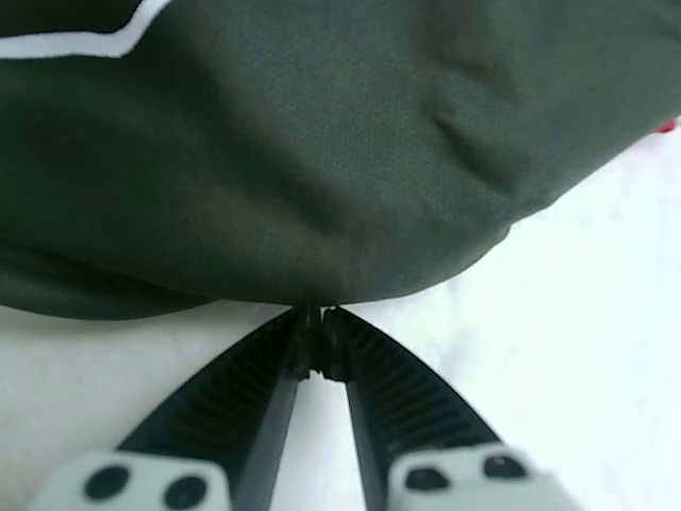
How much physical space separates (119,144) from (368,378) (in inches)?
3.19

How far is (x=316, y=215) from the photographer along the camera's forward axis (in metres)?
0.12

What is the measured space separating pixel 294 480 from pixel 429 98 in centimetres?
10.9

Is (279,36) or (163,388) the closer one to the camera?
(279,36)

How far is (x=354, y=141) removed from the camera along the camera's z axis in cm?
12.2

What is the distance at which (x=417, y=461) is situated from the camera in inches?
3.01

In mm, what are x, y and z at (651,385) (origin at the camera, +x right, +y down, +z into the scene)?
(88, 38, 142)

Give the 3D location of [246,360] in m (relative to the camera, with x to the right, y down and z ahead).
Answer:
(-0.024, 0.023, 0.106)

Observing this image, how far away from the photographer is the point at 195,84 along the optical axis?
112mm

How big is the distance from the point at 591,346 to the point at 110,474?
129 mm

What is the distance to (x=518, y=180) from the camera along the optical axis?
0.450 feet

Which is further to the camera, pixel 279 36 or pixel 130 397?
pixel 130 397

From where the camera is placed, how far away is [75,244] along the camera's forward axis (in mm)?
121

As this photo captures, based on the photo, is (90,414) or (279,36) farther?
(90,414)

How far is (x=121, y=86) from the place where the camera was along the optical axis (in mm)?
117

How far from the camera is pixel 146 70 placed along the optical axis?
11.4 cm

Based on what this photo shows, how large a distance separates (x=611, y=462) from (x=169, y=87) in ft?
0.51

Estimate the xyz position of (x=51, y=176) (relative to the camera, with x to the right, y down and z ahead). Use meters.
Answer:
(-0.074, -0.020, 0.118)

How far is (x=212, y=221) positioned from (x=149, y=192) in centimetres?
1.6

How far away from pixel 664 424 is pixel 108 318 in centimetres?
16.3

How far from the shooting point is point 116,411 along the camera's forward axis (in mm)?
134
